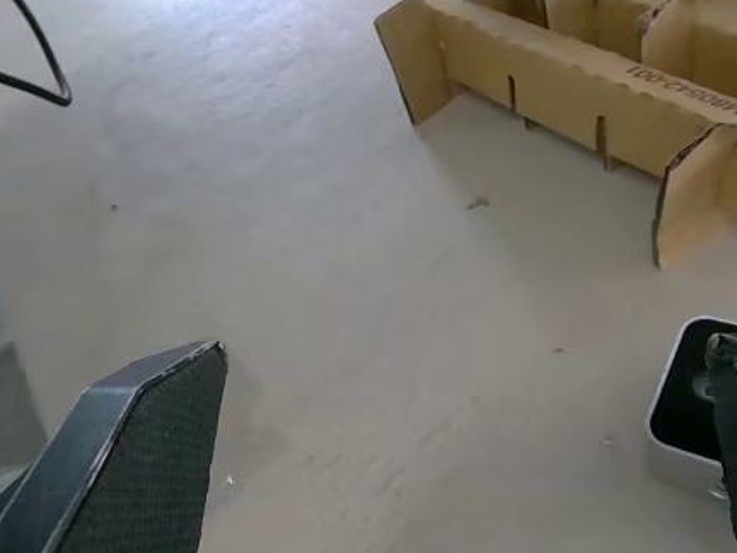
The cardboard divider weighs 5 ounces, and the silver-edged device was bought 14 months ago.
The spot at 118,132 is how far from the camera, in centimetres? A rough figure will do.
39 centimetres
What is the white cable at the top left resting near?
The cable is black, not white, and nothing else is close to it.
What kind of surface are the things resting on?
They are on a plain, pale grey surface with a few bits of debris on it.
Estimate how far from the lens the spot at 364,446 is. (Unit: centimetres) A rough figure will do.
21 centimetres
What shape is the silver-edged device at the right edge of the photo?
Boxy with rounded corners
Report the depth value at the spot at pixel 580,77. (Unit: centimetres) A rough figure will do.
24 centimetres
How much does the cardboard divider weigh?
The cardboard divider weighs 5 ounces.
